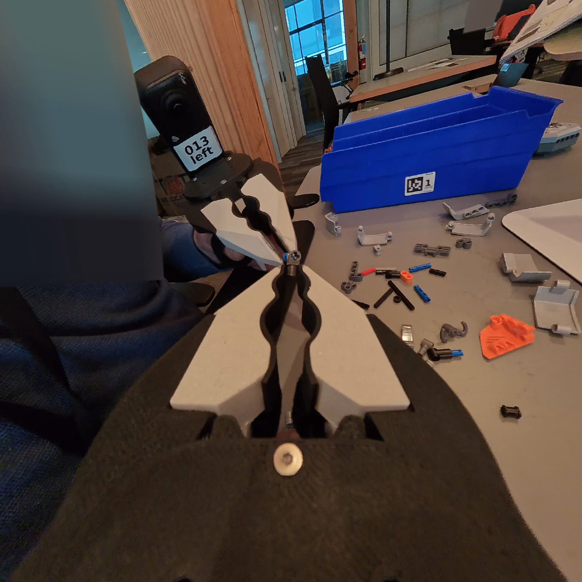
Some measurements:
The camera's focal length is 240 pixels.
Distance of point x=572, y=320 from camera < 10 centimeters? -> No
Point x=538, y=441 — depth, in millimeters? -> 146 millimeters from the camera.
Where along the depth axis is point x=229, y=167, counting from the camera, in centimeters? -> The depth is 23.3 centimeters.
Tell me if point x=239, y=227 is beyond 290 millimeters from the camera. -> No
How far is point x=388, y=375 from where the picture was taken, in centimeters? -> 7.1 centimeters from the camera.
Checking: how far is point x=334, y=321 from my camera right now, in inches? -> The depth is 3.6 inches.
